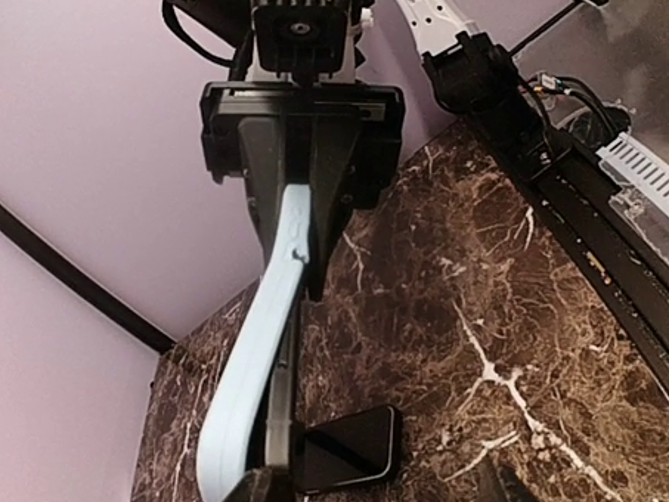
What's the camera-distance offset of the surface at <120, 350> beyond the surface at <523, 189>, in centimeters? Digits only. Answer: 40.3
What's the camera-distance offset of the surface at <186, 145> beyond the surface at <281, 356>, in centimeters? Digits only. Answer: 65.9
What's the camera-distance offset of the surface at <99, 332> beyond the surface at <448, 462>, in centimeters? Digits only. Answer: 52.5
How far away does the surface at <462, 99> sit from the point where this was shot, in centimeters? Digits only. Answer: 51.2
distance the surface at <186, 145> and the surface at <120, 350>
(Unit: centimeters) Digits only. Answer: 42.6
How far is the surface at <462, 99> away from the surface at <448, 462>, in centimeters? Digits only. Answer: 36.2
